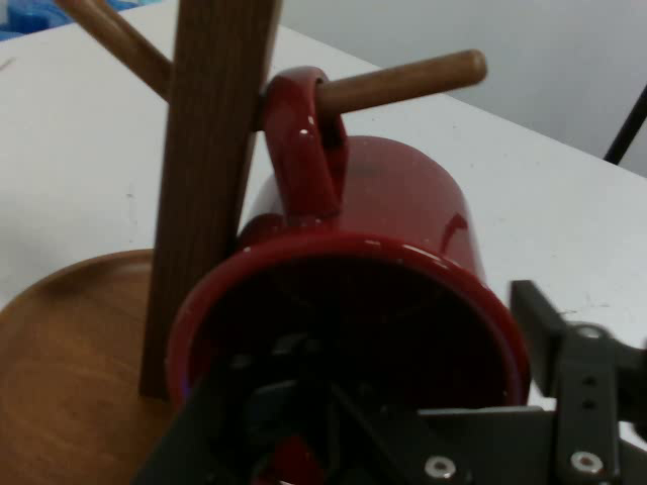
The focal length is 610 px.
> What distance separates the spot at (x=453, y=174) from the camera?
around 49.1 cm
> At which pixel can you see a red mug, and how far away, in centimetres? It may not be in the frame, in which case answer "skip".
(x=405, y=203), 17.1 cm
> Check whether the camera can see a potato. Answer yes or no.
no
